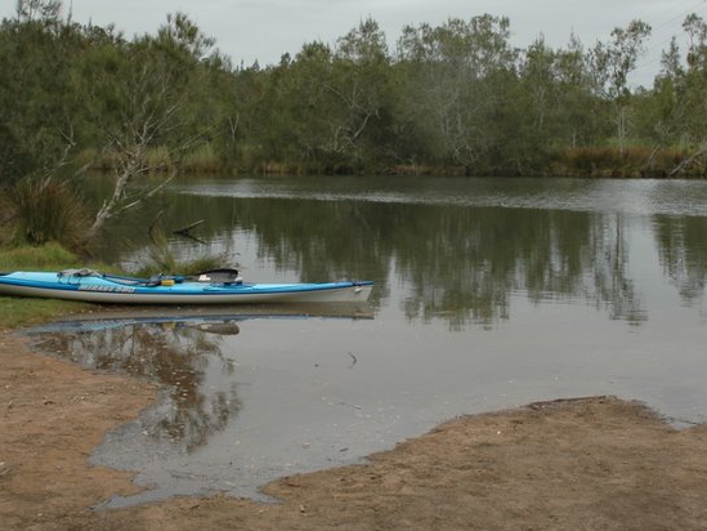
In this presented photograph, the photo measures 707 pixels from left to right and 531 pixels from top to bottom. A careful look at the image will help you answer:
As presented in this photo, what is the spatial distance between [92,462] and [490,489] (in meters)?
2.55

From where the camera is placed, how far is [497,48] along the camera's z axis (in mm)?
59169

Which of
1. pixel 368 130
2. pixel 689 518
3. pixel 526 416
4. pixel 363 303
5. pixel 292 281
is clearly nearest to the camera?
pixel 689 518

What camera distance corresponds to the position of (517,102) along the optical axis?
5596 cm

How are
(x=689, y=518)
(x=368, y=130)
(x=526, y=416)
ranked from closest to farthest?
(x=689, y=518) < (x=526, y=416) < (x=368, y=130)

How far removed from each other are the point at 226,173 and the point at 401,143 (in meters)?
10.1

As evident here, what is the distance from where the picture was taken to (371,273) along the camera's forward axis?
18085 millimetres

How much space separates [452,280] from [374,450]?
10.1 m

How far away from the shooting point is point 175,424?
311 inches

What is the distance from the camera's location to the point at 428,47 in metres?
59.4

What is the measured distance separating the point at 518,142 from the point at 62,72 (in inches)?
1492

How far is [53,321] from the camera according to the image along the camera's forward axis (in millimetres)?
12248

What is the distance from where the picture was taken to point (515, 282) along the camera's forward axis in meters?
16.9

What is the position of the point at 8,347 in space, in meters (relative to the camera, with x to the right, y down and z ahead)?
(-3.44, 0.81, 10.39)

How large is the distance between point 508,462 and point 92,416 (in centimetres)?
317

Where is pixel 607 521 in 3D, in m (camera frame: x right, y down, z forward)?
(1.34, 1.35, 5.53)

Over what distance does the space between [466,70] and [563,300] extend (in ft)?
145

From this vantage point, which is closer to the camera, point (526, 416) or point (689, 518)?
point (689, 518)

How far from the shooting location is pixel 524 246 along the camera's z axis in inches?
876

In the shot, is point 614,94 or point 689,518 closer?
point 689,518

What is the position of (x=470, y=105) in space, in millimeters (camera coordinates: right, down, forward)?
(6304, -8631, 55838)

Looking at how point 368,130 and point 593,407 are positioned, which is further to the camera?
point 368,130

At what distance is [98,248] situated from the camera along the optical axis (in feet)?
66.2
